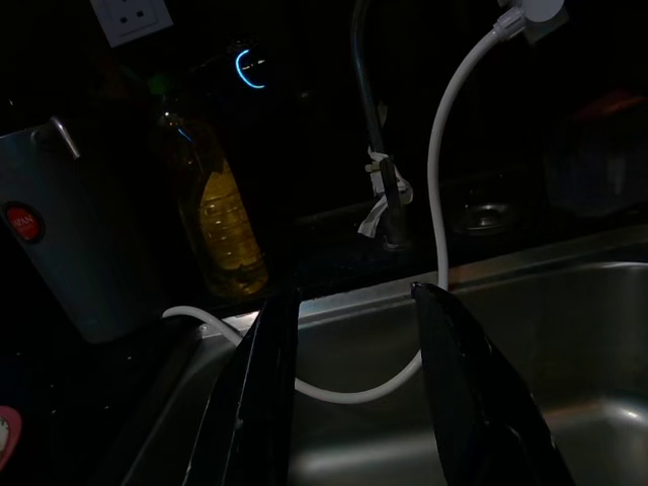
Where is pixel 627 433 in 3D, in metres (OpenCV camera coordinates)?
(0.301, 0.203, 0.401)

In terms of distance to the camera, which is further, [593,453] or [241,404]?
[593,453]

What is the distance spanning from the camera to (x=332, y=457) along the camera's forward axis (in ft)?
1.536

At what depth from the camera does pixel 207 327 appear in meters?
0.469

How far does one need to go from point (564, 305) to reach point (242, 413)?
0.423 metres

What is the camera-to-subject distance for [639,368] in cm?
39.4

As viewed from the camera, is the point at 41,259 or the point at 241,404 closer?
the point at 241,404

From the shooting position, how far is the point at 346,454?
0.466 meters

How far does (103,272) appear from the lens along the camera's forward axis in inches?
17.09

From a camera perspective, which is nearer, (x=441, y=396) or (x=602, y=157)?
(x=441, y=396)

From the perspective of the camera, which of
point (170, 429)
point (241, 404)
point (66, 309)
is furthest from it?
point (66, 309)

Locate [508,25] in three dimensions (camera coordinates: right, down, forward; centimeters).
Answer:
(14.0, -15.3, 30.8)

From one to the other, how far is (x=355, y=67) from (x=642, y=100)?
0.900 ft

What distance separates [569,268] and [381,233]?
20.8cm

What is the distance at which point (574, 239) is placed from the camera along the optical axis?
410 millimetres

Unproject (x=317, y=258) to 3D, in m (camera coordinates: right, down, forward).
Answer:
(-0.007, 0.035, 0.516)

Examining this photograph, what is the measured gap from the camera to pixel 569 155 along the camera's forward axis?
0.415m

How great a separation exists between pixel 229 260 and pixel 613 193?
41.8 centimetres

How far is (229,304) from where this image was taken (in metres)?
0.488

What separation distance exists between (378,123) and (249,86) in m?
0.168

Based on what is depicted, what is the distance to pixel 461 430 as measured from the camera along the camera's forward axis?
0.071m

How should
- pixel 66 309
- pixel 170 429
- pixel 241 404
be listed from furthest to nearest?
pixel 66 309 > pixel 170 429 > pixel 241 404

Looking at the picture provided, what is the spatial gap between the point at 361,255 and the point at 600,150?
26.6cm
